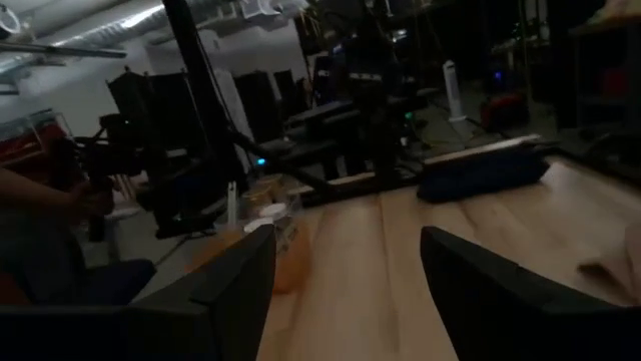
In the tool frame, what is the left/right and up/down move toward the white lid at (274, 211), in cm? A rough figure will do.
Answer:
Move 9 centimetres left and 17 centimetres down.
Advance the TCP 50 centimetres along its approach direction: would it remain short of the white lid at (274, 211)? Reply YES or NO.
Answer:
NO.
